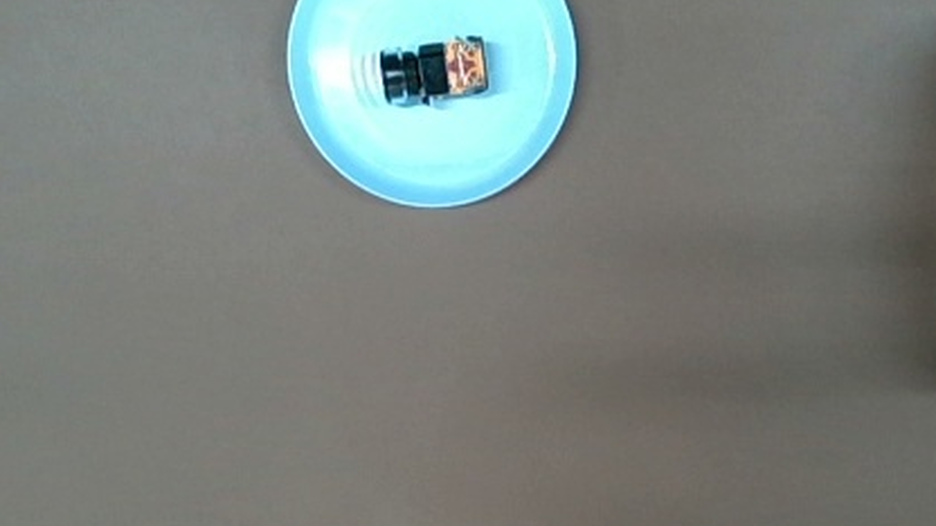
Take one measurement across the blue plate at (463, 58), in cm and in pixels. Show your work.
Physical size ≈ 18.5 cm
Edge pixels: (289, 58), (574, 58)
Size in pixels = 574 - 289 = 285 px
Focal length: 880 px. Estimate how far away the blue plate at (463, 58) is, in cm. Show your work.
Distance from the camera = focal length × physical size / size in pixels = 880 × 18.5 / 285 = 57.1 cm
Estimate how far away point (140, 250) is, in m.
0.605
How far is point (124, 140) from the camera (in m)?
0.590
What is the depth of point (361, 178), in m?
0.579
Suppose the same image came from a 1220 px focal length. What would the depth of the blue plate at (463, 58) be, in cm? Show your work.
Distance from the camera = focal length × physical size / size in pixels = 1220 × 18.5 / 285 = 79.2 cm
